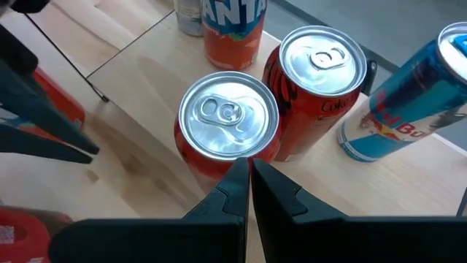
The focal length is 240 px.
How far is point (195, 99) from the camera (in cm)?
13.3
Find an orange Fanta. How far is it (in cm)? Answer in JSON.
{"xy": [233, 29], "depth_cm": 22.2}
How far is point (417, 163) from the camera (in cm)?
25.0
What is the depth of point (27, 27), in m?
0.366
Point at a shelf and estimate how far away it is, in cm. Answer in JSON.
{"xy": [146, 73], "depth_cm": 28.4}
